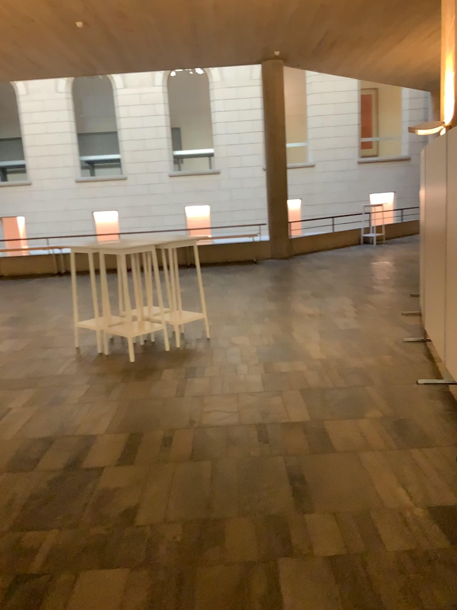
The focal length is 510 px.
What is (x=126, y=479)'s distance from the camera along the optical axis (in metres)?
2.90

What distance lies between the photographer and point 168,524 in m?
2.47

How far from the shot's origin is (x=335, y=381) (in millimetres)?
4211

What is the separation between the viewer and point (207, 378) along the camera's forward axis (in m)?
4.46

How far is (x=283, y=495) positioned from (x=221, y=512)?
34 centimetres

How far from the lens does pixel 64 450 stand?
3.29 m

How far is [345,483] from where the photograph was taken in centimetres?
272

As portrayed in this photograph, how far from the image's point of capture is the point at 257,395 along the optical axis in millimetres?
4023

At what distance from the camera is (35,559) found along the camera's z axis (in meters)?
2.28

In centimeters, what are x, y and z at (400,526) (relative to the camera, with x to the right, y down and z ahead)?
(80, 105, 235)

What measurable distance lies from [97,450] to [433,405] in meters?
2.33

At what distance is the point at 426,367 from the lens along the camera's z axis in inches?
171

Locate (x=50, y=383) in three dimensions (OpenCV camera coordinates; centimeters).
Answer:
(-159, 76, 455)

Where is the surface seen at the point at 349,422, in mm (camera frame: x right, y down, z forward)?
(833, 839, 3457)

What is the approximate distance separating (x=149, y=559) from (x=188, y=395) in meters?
1.90

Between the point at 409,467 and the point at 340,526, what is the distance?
2.27 ft

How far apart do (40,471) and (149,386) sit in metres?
1.42
